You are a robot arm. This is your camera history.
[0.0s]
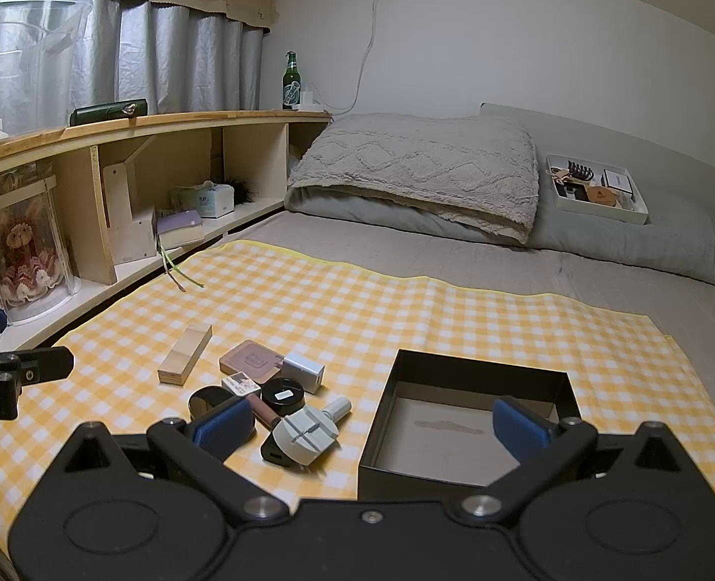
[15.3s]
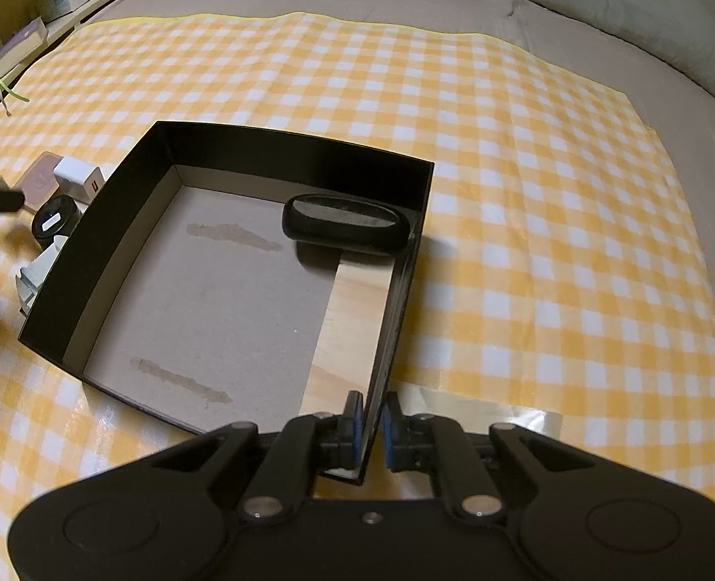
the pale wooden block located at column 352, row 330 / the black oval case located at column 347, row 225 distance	6.2 centimetres
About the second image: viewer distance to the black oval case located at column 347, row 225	21.9 centimetres
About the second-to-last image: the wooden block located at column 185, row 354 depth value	44.3 centimetres
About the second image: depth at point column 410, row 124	32.8 centimetres
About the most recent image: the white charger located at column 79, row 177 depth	24.7 centimetres
